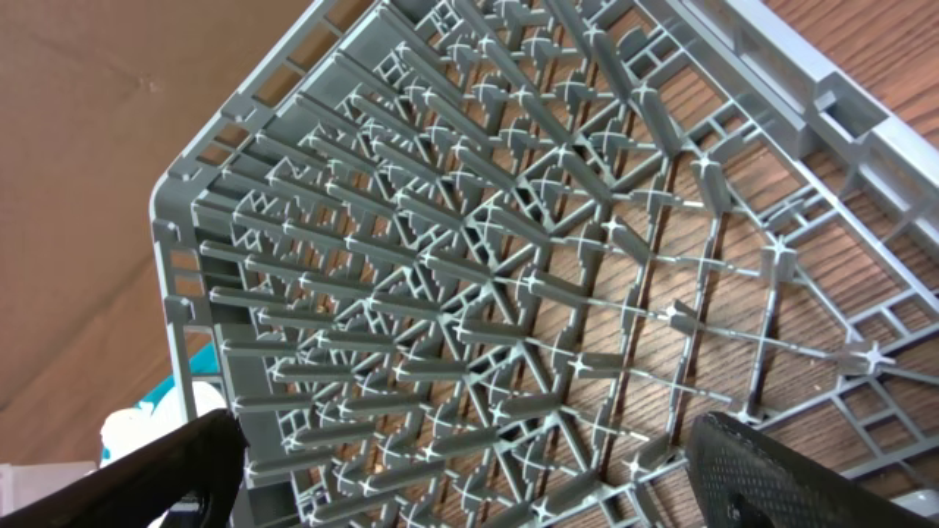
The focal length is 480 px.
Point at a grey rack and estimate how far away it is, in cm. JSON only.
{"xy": [344, 214], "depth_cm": 46.6}
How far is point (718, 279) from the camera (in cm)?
28.7
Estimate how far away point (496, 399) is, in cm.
33.9
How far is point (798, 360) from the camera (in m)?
0.258
